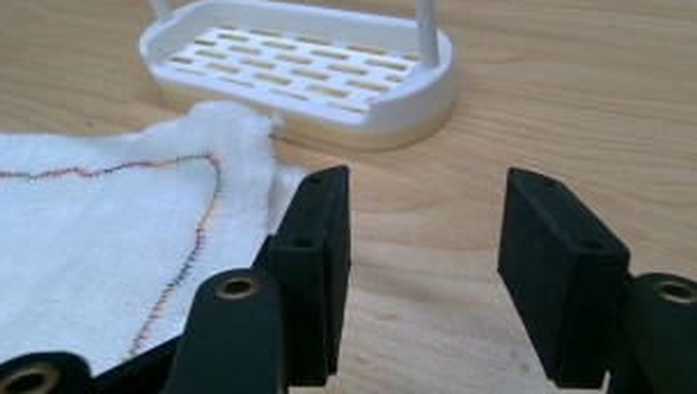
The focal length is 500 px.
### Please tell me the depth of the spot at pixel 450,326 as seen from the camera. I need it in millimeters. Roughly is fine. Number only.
148

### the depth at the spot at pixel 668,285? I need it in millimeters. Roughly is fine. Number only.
68

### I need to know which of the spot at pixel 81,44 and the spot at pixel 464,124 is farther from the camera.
spot at pixel 81,44

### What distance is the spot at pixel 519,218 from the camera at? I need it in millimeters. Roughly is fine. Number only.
91

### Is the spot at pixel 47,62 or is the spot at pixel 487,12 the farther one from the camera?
spot at pixel 47,62

